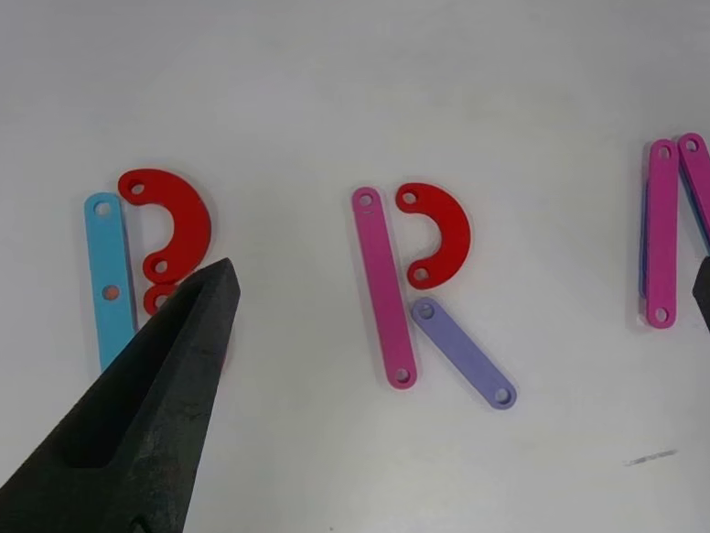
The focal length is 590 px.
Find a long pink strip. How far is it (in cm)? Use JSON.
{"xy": [662, 154], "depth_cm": 40.5}
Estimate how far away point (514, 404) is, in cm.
37.3
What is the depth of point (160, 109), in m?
0.372
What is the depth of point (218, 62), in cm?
38.1
